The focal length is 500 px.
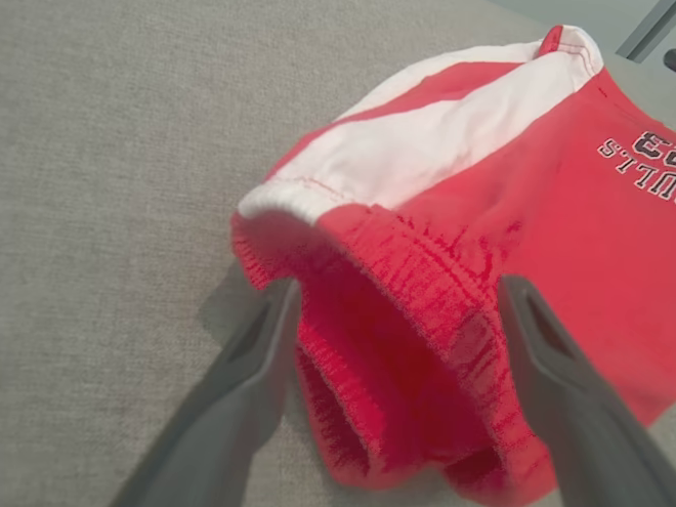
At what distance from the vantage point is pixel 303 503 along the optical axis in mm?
141

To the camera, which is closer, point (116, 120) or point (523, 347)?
point (523, 347)

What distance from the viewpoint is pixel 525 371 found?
82 mm

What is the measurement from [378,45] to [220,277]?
6.83 inches

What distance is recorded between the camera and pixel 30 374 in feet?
0.449

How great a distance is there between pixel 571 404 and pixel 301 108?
0.182 m

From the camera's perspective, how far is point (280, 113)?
21.7 cm

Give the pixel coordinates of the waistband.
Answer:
(408,294)

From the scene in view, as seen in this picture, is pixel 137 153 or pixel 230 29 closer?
pixel 137 153

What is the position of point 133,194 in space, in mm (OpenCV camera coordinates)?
(-66, -19, 174)

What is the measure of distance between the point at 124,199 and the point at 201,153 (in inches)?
1.33

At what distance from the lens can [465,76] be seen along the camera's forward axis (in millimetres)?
230

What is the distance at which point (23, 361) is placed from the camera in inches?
5.45

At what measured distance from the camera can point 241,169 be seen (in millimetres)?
193

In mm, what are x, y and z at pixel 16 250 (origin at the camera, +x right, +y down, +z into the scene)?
(-90, -1, 153)

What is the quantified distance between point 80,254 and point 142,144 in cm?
4.8

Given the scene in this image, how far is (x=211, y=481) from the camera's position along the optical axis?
0.068 metres

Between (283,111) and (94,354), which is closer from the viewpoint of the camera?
(94,354)
